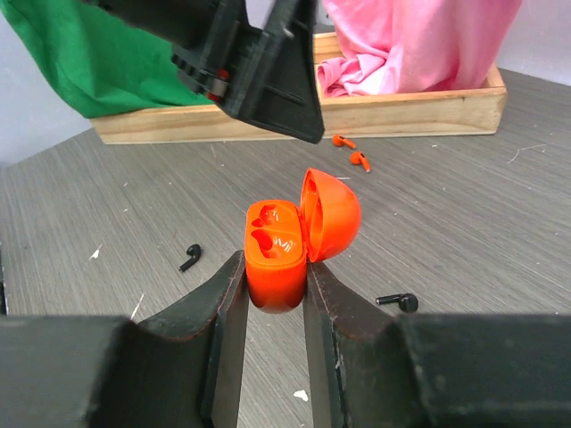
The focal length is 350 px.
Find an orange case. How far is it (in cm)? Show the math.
Position in the image: (286, 234)
Edge pixels: (248, 286), (338, 180)
Apparent span = sqrt((338 - 248)**2 + (286 - 180)**2) = 139 px
True span ~ 4.7 cm
Depth = focal length * true span / apparent span = 350 * 4.7 / 139 = 11.8 cm
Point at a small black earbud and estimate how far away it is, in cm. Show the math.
Position in the image: (407, 300)
Edge pixels: (376, 303), (417, 303)
Apparent span = 417 - 376 = 41 px
True span ~ 3.2 cm
Depth = focal length * true span / apparent span = 350 * 3.2 / 41 = 27.3 cm
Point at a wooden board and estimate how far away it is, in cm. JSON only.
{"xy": [447, 111], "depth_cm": 40.4}
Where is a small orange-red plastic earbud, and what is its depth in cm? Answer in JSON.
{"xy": [358, 158], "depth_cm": 41.2}
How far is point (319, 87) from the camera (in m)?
0.555
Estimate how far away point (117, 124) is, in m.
0.526
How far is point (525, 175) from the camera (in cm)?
36.1
